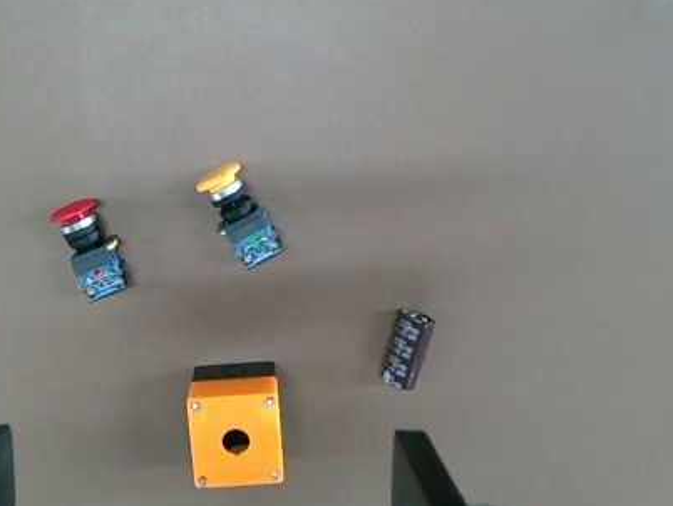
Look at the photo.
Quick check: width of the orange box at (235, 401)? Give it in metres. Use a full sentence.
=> To grasp the orange box at (235, 401), the gripper must open about 0.071 meters.
